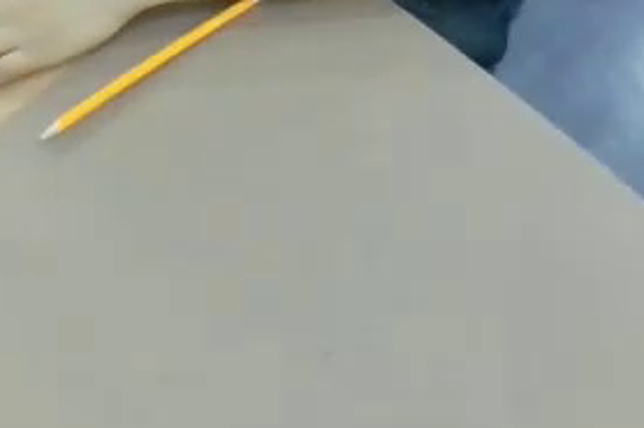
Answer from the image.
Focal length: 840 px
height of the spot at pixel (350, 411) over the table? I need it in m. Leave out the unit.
0.000

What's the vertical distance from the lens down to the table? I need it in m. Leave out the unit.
0.445

